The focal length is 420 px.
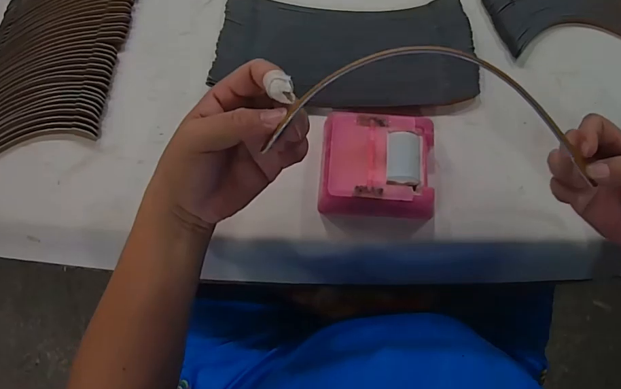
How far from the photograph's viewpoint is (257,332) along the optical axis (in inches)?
21.41

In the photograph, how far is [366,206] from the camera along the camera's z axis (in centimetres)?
39.2

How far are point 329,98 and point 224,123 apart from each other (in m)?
0.195

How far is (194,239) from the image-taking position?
1.036 ft

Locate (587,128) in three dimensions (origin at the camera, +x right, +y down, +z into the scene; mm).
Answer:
(219, -53, 275)

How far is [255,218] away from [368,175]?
0.120 m

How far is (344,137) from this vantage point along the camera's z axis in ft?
1.311

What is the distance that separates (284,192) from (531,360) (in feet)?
1.355

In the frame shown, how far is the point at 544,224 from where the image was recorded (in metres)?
0.397

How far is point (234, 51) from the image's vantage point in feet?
1.523

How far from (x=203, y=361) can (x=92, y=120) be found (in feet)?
1.092

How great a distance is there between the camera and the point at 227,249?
1.446 feet

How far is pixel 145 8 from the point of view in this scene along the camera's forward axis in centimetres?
50.5

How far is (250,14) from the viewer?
0.481m

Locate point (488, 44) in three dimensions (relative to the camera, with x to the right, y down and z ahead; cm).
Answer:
(21.7, -18.4, 45.4)

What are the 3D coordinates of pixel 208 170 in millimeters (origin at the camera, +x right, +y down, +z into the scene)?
(-73, -17, 292)
